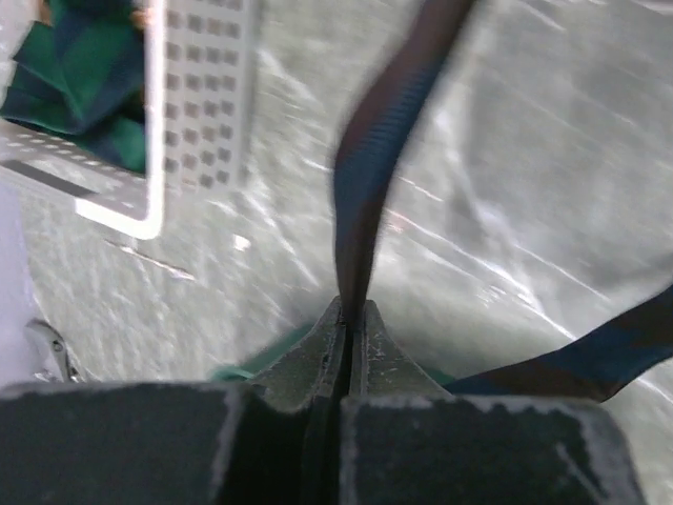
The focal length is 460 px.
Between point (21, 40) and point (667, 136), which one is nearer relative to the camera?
point (667, 136)

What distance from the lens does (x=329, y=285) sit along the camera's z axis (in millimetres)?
323

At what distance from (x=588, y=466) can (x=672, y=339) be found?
0.841ft

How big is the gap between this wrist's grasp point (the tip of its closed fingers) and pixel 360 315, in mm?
24

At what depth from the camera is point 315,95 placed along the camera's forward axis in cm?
28.5

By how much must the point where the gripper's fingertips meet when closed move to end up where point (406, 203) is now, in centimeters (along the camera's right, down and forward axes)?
(3.6, -4.8, 12.9)

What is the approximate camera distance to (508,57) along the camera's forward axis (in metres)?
0.23

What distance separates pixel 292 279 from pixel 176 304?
0.427 ft

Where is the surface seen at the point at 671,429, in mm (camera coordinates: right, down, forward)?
(191, 101, 240)

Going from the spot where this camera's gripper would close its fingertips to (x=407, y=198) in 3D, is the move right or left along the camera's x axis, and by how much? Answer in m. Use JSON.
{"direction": "right", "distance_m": 0.037}

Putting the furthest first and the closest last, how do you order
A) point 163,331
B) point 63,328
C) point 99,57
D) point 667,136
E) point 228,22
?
point 63,328 → point 163,331 → point 99,57 → point 228,22 → point 667,136

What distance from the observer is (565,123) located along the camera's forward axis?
0.22 meters

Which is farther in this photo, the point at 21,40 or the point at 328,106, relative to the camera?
the point at 21,40

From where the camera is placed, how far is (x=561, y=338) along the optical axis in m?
0.26

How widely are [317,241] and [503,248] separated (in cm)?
12.5

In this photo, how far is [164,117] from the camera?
0.804 feet

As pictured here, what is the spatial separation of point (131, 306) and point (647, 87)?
43.0cm

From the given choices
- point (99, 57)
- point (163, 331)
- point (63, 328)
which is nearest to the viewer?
point (99, 57)

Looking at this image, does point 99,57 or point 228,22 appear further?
point 99,57

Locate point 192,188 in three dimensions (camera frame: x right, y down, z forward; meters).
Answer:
(-0.087, -0.039, 0.285)

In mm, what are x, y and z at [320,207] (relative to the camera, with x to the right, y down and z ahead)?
(-10, -30, 307)

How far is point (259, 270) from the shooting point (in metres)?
0.35

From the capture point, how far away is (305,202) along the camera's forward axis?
0.31 m

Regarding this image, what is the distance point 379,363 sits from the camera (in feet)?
0.29

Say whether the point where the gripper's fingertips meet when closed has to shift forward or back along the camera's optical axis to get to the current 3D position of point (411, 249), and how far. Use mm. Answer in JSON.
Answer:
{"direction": "forward", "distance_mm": 136}

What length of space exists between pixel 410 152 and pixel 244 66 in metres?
0.12

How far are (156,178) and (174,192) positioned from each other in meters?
0.02
